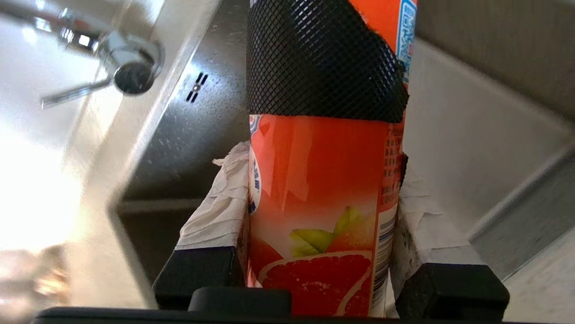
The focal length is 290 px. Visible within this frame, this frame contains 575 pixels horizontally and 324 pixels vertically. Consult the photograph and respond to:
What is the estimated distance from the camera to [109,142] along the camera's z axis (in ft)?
1.56

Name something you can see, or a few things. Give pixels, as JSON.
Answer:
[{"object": "tall orange detergent bottle", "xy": [323, 193]}]

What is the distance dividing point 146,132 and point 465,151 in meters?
0.45

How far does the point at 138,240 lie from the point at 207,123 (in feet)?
0.72

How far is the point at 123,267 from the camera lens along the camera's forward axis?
42.9 centimetres

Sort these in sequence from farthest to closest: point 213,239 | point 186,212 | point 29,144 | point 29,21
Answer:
point 186,212 > point 29,144 > point 29,21 > point 213,239

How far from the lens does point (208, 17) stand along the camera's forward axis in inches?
14.52

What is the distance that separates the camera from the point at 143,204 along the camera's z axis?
522 millimetres

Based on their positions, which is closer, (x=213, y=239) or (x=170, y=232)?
(x=213, y=239)

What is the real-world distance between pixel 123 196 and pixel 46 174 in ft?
0.42

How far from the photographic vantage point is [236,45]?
411mm

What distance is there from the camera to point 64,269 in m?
0.55

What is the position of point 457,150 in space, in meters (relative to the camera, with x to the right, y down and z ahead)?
(0.223, -0.021, 0.380)

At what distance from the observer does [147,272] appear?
17.06 inches

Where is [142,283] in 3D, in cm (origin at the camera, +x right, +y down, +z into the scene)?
(-20.7, 16.7, 41.5)

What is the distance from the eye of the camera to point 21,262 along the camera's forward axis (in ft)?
1.83

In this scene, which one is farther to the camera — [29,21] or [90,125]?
[90,125]

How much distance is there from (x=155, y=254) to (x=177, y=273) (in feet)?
1.46
